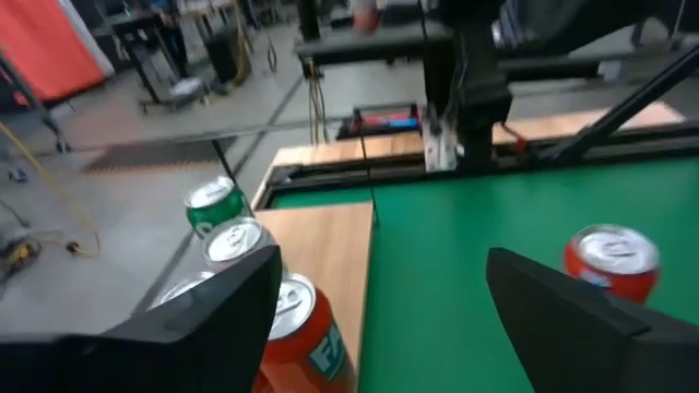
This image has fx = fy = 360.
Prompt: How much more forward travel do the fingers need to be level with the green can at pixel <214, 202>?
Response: 0.245 m

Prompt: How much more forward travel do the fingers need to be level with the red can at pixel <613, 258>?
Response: 0.144 m

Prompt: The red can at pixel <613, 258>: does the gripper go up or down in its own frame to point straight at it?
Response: down

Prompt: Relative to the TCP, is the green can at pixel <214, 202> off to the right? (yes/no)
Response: no

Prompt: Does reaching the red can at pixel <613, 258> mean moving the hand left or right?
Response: right

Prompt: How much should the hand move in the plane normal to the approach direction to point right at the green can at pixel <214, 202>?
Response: left by 0.153 m; down by 0.072 m

